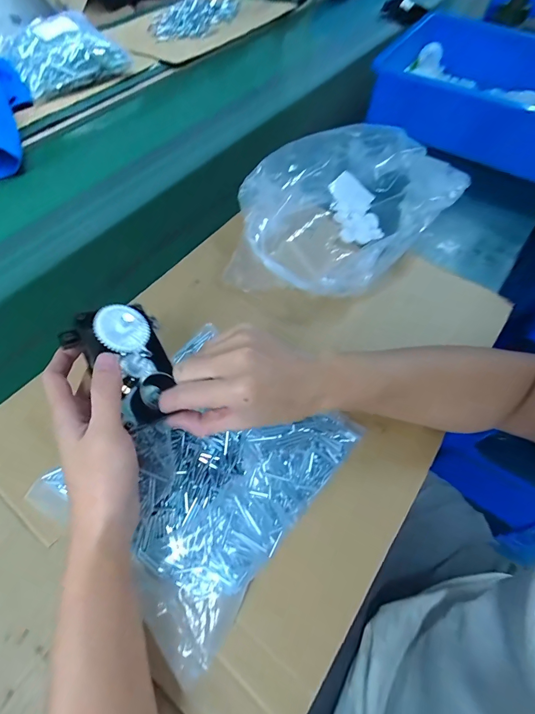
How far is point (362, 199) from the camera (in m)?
0.428
